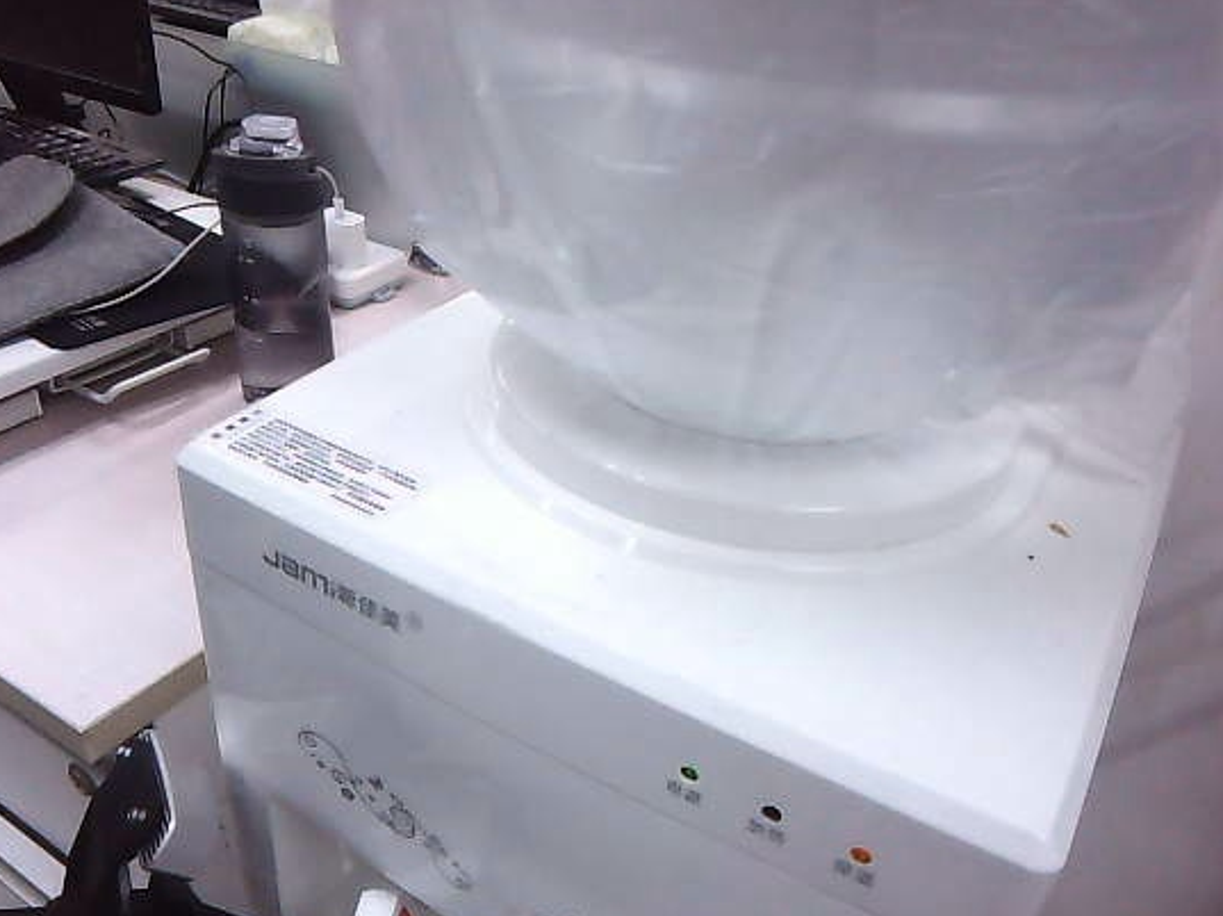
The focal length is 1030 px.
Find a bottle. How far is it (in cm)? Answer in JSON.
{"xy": [274, 194], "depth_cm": 67.3}
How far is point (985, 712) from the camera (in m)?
0.271
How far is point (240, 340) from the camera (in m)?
0.746
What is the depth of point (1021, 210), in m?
0.235
